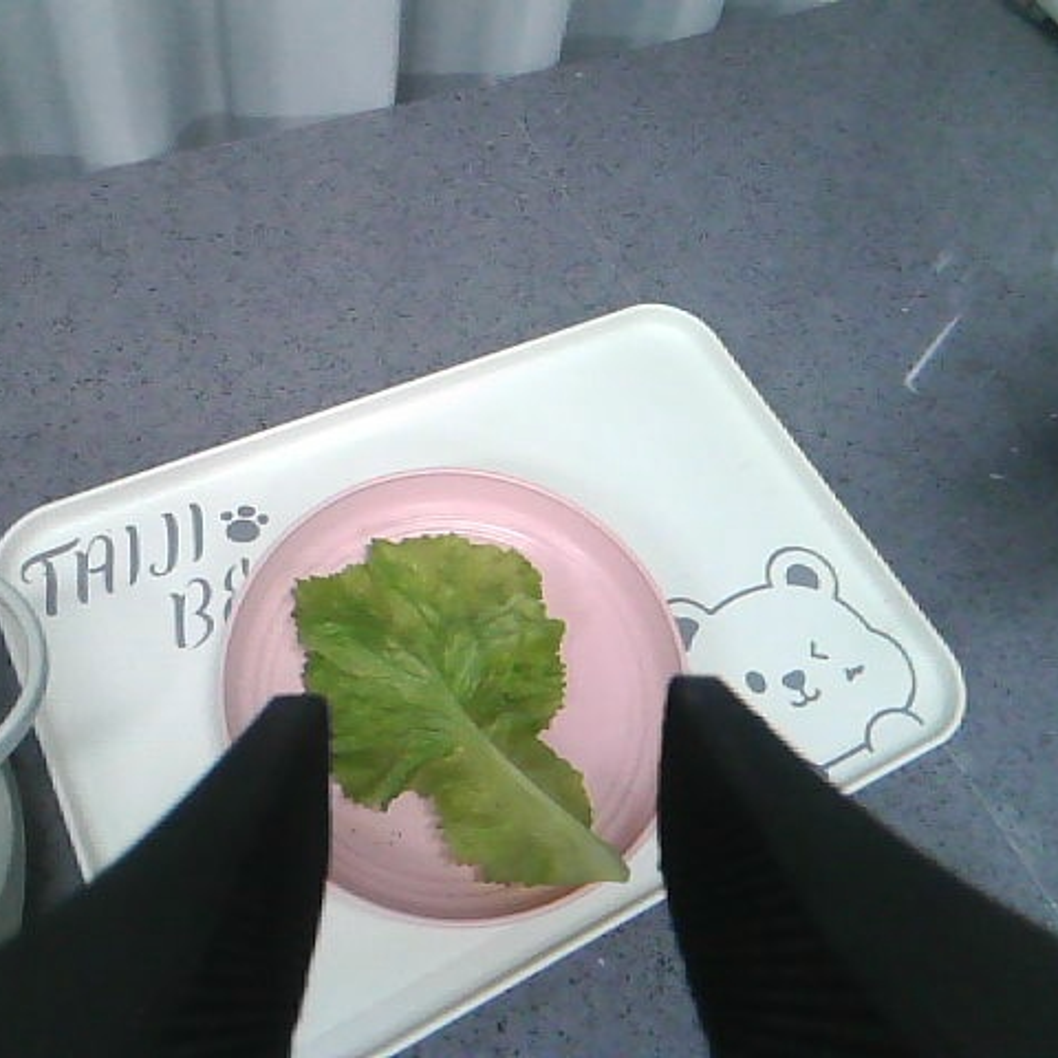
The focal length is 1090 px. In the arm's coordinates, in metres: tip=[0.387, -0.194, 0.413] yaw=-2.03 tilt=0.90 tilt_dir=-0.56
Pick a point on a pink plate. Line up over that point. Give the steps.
Pink plate: pixel (618, 644)
Going straight down, the gripper lands at: (353, 1001)
Error right in the picture ≈ 0.110 m
Error up in the picture ≈ 0.147 m
Picture right, in the arm's axes = (cos(yaw), sin(yaw)) = (cos(-2.03), sin(-2.03)) = (-0.443, -0.896)
Picture up, in the arm's axes = (-sin(yaw), cos(yaw)) = (0.896, -0.443)
Move = error right × picture right + error up × picture up = 0.110 × (-0.443, -0.896) + 0.147 × (0.896, -0.443) = (0.083, -0.164) m
Goal = tip + move = (0.387, -0.194) + (0.083, -0.164) = (0.470, -0.358) m
Distance to move = √(0.083² + (-0.164)²) = 0.184 m
Lined up before the move (within 0.02 m)? 0.184 ≥ 0.02, so no
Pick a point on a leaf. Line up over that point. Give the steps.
Leaf: pixel (433, 640)
Going straight down, the gripper lands at: (353, 1001)
Error right in the picture ≈ 0.024 m
Error up in the picture ≈ 0.136 m
Picture right, in the arm's axes = (cos(yaw), sin(yaw)) = (cos(-2.03), sin(-2.03)) = (-0.443, -0.896)
Picture up, in the arm's axes = (-sin(yaw), cos(yaw)) = (0.896, -0.443)
Move = error right × picture right + error up × picture up = 0.024 × (-0.443, -0.896) + 0.136 × (0.896, -0.443) = (0.111, -0.082) m
Goal = tip + move = (0.387, -0.194) + (0.111, -0.082) = (0.498, -0.276) m
Distance to move = √(0.111² + (-0.082)²) = 0.138 m
Lined up before the move (within 0.02 m)? 0.138 ≥ 0.02, so no
